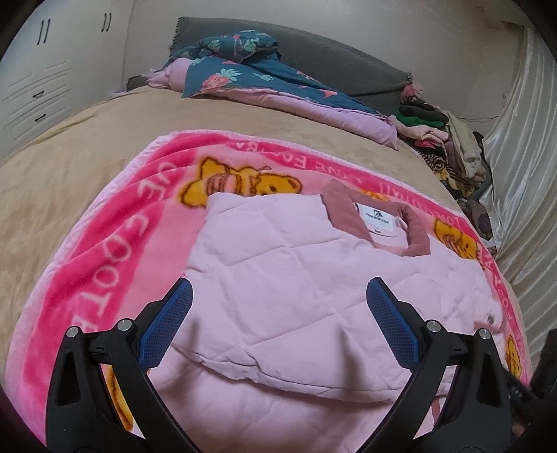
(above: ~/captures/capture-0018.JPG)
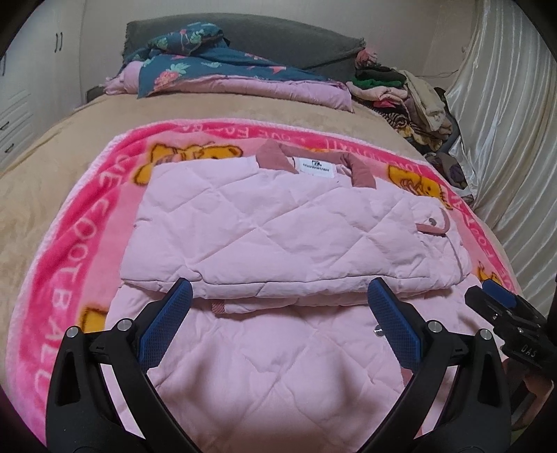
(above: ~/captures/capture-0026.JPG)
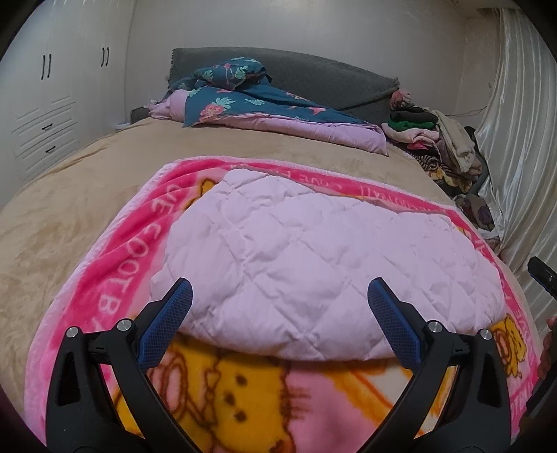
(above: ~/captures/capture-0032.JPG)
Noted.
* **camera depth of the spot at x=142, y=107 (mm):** 1665
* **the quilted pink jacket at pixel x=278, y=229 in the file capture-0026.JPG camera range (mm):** 200
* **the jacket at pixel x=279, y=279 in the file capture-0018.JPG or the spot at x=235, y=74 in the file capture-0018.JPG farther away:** spot at x=235, y=74 in the file capture-0018.JPG
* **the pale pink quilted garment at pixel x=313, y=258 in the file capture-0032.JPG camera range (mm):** 235
